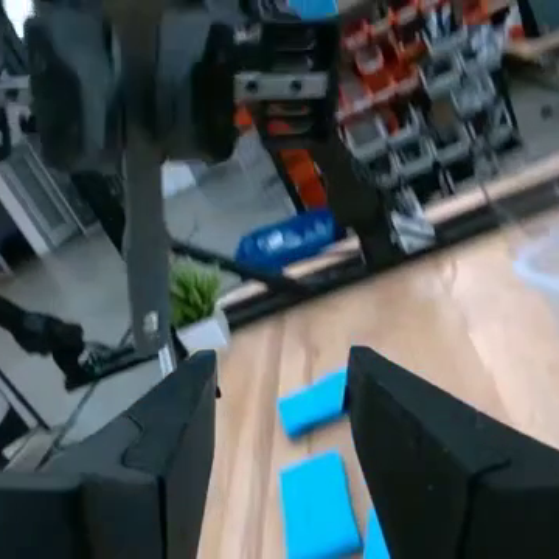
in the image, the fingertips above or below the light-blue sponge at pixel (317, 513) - Above.
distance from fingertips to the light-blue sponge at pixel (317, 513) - 368mm.
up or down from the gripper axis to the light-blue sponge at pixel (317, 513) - Down.
